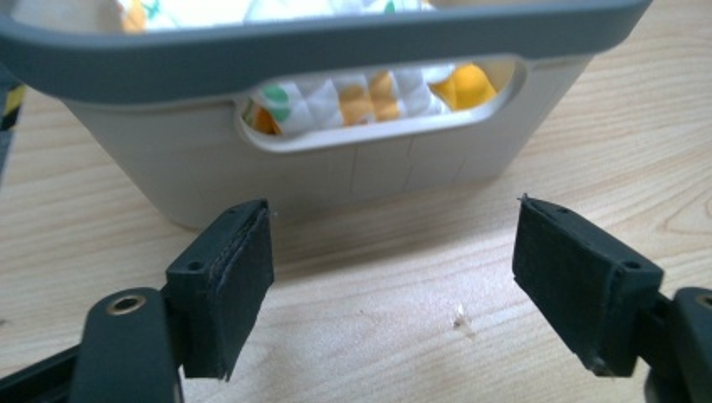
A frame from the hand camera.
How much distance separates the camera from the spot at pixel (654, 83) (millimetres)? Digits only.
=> 235
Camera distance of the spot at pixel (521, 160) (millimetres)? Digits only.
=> 188
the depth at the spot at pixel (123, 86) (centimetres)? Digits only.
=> 7.9
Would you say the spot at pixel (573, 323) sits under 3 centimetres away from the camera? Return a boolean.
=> False
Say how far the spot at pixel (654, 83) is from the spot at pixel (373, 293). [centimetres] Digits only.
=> 23.8
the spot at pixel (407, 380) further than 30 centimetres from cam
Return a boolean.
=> False
